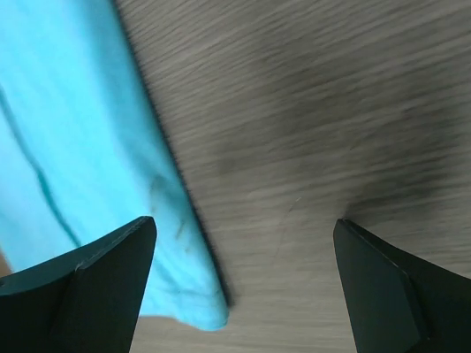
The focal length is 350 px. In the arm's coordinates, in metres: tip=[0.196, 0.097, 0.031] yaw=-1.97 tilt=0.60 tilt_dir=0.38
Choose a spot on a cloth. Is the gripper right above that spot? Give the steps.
Cloth: at (69, 159)
Going straight down, the gripper lands at: (261, 203)
Error right in the picture ≈ -0.128 m
Error up in the picture ≈ 0.000 m
Picture right, in the arm's axes = (cos(yaw), sin(yaw)) = (cos(-1.97), sin(-1.97)) = (-0.389, -0.921)
Picture up, in the arm's axes = (-sin(yaw), cos(yaw)) = (0.921, -0.389)
Move = error right × picture right + error up × picture up = -0.128 × (-0.389, -0.921) + 0.000 × (0.921, -0.389) = (0.050, 0.118) m
New position = tip + move = (0.196, 0.097) + (0.050, 0.118) = (0.246, 0.215) m
Length of the move = √(0.050² + 0.118²) = 0.128 m
Lined up (within 0.02 m)? 0.128 ≥ 0.02, so no
